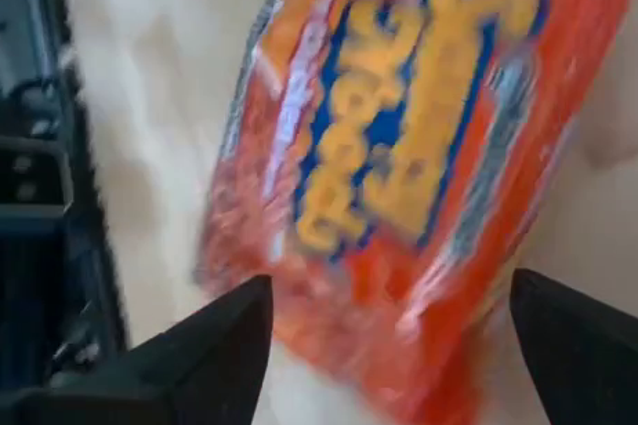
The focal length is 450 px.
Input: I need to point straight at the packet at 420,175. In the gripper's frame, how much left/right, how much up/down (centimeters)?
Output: 0.7 cm right; 2.5 cm up.
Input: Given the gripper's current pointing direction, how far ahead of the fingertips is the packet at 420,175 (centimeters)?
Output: 1.3 cm forward.
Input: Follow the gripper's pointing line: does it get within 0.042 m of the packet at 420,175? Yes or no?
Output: Yes
